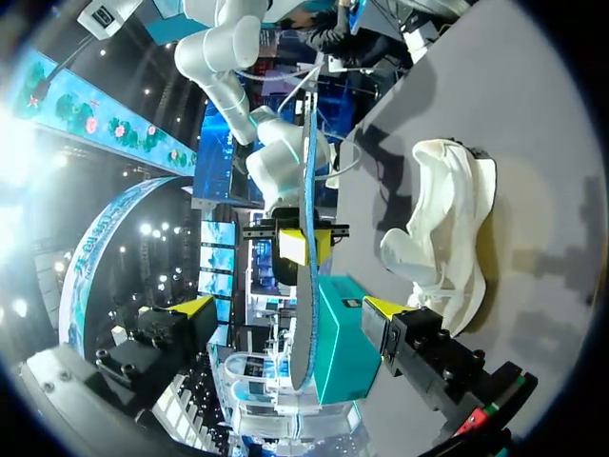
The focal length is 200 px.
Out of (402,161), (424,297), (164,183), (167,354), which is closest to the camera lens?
(167,354)

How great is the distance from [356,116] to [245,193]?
1953 mm

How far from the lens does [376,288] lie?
520 millimetres

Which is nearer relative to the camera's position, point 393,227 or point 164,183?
point 393,227

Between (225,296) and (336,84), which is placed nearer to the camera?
(336,84)

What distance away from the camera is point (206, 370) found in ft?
17.695

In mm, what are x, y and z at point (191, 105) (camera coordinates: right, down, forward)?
(-3462, -4002, 5019)

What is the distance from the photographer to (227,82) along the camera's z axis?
0.410m

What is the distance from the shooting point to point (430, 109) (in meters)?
0.288

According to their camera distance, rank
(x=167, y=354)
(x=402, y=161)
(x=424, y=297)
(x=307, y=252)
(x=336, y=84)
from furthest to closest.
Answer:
1. (x=336, y=84)
2. (x=402, y=161)
3. (x=424, y=297)
4. (x=307, y=252)
5. (x=167, y=354)

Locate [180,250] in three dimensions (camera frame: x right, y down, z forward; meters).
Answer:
(-3.776, 0.742, 5.678)

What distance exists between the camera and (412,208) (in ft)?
1.256

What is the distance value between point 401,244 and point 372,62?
1.590 metres

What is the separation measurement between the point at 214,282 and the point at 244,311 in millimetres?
1355

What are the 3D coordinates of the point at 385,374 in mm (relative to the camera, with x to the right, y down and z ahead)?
(218, 363, 365)

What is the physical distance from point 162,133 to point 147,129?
53.0 centimetres

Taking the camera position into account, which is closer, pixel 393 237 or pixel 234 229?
pixel 393 237

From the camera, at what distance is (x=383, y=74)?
1.666m

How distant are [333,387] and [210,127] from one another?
278.5cm

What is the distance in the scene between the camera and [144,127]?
127.99 inches

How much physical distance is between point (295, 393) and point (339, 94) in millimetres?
6279

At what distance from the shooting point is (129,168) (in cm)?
345.8

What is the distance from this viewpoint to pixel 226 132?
2224mm
